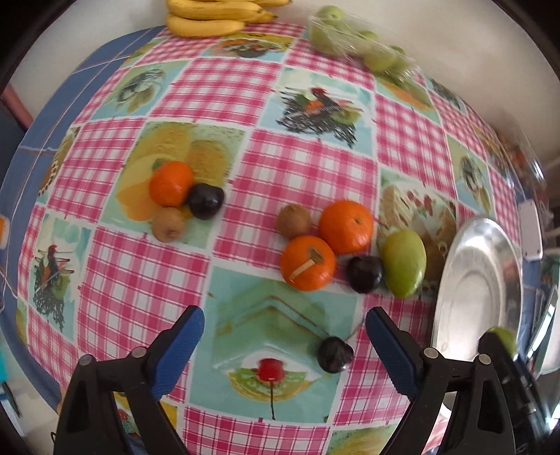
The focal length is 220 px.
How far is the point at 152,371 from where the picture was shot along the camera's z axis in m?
0.06

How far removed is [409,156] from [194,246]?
23.6 centimetres

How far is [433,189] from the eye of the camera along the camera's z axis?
7.52 inches

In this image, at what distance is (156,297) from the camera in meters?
0.14

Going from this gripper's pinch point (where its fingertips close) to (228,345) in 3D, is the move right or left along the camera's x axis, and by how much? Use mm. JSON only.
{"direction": "left", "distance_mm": 40}

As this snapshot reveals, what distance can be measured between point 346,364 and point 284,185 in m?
0.14

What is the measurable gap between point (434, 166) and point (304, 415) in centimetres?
29.4

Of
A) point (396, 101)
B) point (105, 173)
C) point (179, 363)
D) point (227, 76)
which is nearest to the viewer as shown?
point (179, 363)

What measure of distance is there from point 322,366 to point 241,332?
2.44 inches

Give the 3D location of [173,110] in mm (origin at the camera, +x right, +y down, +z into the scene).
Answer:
(-117, -143, 172)

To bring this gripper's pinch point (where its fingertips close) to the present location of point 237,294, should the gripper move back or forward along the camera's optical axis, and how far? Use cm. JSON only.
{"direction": "forward", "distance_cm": 1.8}

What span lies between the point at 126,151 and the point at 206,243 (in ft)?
0.46

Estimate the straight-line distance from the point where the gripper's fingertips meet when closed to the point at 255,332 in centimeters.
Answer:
3.6

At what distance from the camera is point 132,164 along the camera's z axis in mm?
157

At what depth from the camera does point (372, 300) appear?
16.1 centimetres

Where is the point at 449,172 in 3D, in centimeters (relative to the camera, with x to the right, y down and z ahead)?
(21.4, -9.6, 20.4)

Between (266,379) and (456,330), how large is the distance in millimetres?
204

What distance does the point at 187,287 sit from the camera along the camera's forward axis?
14.5 centimetres

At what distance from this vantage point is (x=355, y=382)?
14.5 cm

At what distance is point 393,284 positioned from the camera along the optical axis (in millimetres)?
143

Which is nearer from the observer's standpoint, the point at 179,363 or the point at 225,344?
the point at 179,363

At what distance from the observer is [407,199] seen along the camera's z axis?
18.3 cm

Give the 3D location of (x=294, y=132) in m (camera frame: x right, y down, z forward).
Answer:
(0.010, -0.106, 0.181)

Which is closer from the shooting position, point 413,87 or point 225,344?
point 225,344

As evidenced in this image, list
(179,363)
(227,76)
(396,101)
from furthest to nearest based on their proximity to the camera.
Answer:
(396,101), (227,76), (179,363)

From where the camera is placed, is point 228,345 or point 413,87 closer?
point 228,345

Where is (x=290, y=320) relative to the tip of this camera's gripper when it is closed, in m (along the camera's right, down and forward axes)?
(0.005, 0.019, 0.019)
